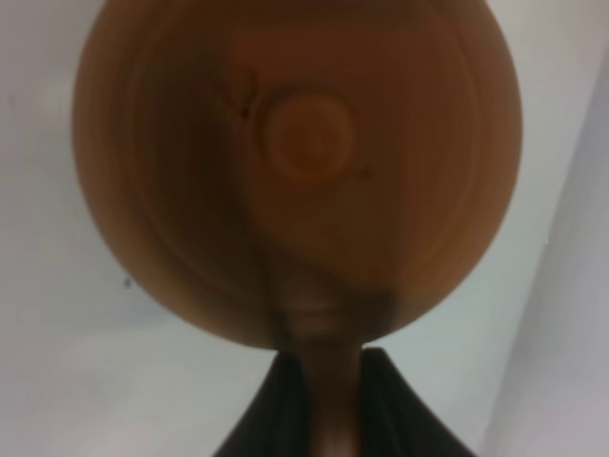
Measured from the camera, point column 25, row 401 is 0.17 meters away.
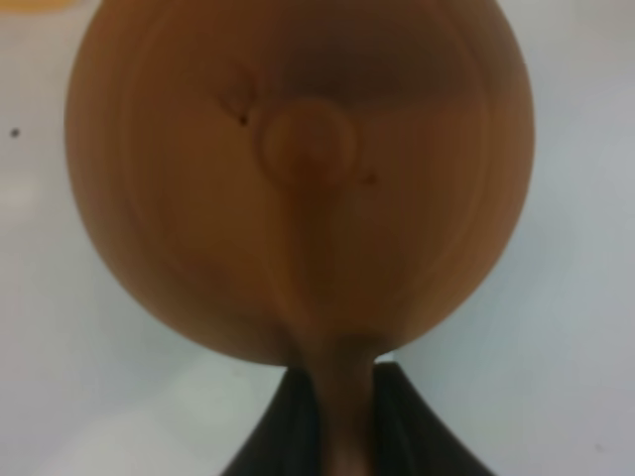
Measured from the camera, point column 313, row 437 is 0.10 meters away.
